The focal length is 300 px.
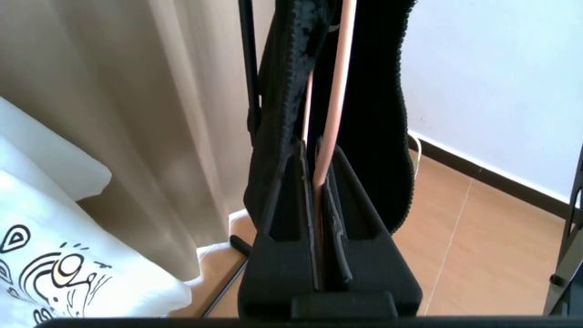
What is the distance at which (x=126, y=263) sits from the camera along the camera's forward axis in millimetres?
506

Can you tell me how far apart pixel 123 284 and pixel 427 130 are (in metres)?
1.49

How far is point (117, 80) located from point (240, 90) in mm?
349

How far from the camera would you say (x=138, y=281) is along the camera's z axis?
56.2 centimetres

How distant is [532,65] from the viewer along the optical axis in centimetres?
110.2

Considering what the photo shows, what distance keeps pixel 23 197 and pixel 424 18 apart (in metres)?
1.37

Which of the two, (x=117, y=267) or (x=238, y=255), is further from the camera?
(x=238, y=255)

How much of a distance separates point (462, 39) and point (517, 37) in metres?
0.18

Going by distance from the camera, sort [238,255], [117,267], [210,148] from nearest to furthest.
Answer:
1. [117,267]
2. [210,148]
3. [238,255]

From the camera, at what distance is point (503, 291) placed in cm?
121.7

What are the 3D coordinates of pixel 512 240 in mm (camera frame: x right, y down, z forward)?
(1041, 346, 1356)

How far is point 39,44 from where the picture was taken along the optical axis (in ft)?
1.19

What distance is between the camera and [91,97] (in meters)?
0.46

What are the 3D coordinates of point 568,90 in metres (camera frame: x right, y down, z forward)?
(1.047, -0.277, 1.091)

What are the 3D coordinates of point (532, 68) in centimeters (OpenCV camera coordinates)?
(92.7, -36.5, 110.8)

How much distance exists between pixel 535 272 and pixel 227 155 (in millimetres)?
1386

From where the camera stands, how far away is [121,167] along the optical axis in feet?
1.89

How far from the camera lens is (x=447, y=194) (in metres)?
1.51

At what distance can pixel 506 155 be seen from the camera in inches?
55.00

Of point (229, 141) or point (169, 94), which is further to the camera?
point (229, 141)

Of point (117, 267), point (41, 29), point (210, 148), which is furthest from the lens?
point (210, 148)

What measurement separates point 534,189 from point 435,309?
80.3 centimetres

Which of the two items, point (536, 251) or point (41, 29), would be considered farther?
point (536, 251)
